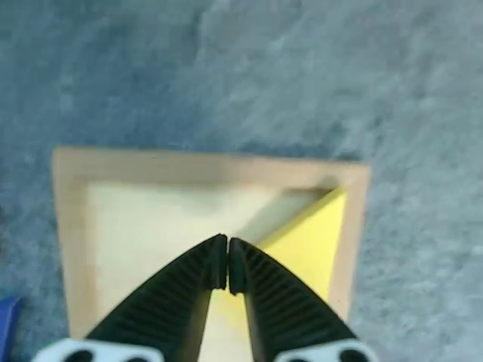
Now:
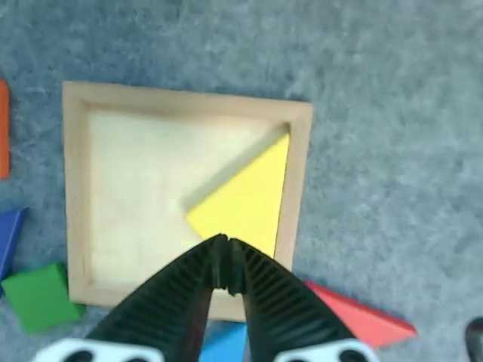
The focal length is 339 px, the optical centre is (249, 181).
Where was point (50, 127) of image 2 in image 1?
[41, 203]
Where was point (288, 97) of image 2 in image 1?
[335, 156]
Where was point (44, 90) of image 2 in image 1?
[30, 160]
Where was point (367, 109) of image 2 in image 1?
[437, 166]
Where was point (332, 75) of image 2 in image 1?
[391, 126]
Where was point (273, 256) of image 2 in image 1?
hidden
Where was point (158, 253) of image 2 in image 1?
hidden
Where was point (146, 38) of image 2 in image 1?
[151, 92]
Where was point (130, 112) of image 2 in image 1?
[137, 184]
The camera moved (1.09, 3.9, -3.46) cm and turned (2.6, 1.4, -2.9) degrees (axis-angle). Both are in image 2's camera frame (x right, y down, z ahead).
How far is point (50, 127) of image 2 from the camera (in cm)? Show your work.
Match in image 1: (41, 203)
Lens distortion: small
Without the rotation = (41, 203) rotated by (-2.6, -1.4, 2.9) degrees = (27, 208)
Disparity in y = 208 - 127 = 81 px
Pixels from centre = 208 - 181 = 27 px
Depth = (focal length · move down - pixels from centre · move ahead) / disparity = (339 · 3.9 - 27 · (-3.46)) / 81 = (1322.1 - (-93.42)) / 81 = 1415.52 / 81 = 17.5 cm
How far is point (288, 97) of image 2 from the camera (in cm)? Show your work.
Match in image 1: (335, 156)
Lens distortion: small
Without the rotation = (335, 156) rotated by (-2.6, -1.4, 2.9) degrees = (327, 176)
Disparity in y = 176 - 97 = 79 px
Pixels from centre = 176 - 181 = -5 px
Depth = (focal length · move down - pixels from centre · move ahead) / disparity = (339 · 3.9 - (-5) · (-3.46)) / 79 = (1322.1 - 17.3) / 79 = 1304.8 / 79 = 16.5 cm
